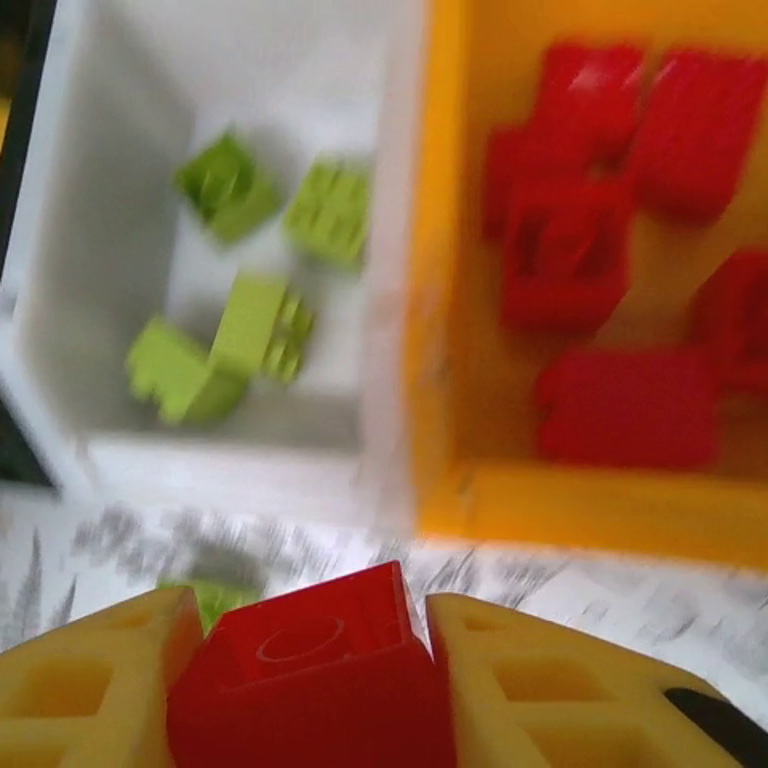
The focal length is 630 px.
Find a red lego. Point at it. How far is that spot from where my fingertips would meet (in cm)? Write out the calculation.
Where the fingertips would meet: at (310, 621), depth ~ 9.3 cm
Red lego: at (626, 408), depth ~ 16.8 cm
Forward = object depth - fingertip depth = 16.8 - 9.3 = 7.5 cm
Right of the fingertips ~ 8.7 cm
Down from the fingertips ~ -2.9 cm
Distance = sqrt(forward**2 + right**2 + down**2) = sqrt(7.5**2 + 8.7**2 + (-2.9)**2) = 11.8 cm
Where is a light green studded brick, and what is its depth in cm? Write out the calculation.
Location: (236, 199)
Edge pixels: (200, 152), (257, 227)
Span in the image = sqrt((257 - 200)**2 + (227 - 152)**2) = 94 px
Physical span ~ 3.5 cm
Depth = focal length * physical span / span in the image = 630 * 3.5 / 94 = 23.5 cm
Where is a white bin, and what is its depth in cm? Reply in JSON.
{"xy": [146, 79], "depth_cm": 23.3}
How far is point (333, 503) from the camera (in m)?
0.185
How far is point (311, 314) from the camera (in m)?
0.222
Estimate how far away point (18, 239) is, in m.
0.187
